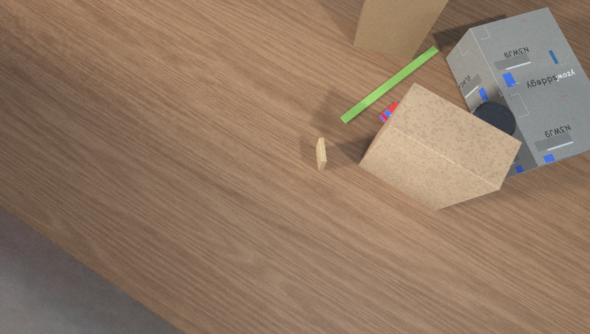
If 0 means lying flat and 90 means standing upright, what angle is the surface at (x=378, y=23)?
About 90°.

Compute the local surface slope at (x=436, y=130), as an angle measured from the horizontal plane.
About 0°.

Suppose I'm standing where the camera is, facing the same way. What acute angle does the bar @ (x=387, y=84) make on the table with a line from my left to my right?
About 39°.

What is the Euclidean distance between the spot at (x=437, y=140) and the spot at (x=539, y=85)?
About 0.24 m.

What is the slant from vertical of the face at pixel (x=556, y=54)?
About 90°.

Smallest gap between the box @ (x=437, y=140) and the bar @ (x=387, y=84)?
About 0.04 m.

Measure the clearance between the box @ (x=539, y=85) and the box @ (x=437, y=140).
About 0.07 m.

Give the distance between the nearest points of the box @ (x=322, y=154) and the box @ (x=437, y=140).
About 0.06 m.

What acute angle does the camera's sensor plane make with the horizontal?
About 15°.

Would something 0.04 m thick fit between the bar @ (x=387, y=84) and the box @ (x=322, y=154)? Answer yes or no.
Yes.

